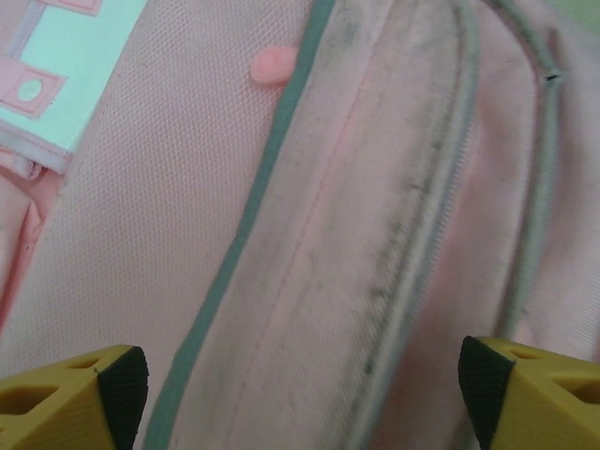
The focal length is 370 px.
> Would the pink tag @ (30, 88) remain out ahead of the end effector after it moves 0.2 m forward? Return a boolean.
False
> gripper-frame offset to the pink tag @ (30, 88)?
Left 13.1 cm; up 5.3 cm; forward 11.6 cm
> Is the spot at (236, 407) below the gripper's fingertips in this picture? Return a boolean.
True
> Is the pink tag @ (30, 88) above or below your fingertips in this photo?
Above
